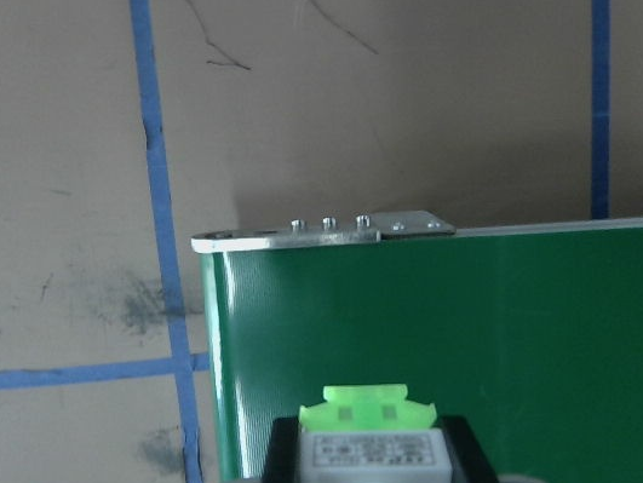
Operator: Work out how far the spot at pixel column 466, row 245 is from the camera's viewpoint. Roughly is fine. Tell me briefly.
Robot: Roughly 25 cm.
Operator: Length of the straight line joining the spot at pixel column 356, row 105 and the spot at pixel column 549, row 70? Roughly is fine. Tell me briefly.
Robot: They're about 11 cm apart.
Operator: What's the spatial distance between the spot at pixel column 107, row 201 and the spot at pixel column 377, row 23? Roughly is fine. Tell me briefly.
Robot: About 17 cm, straight-line.
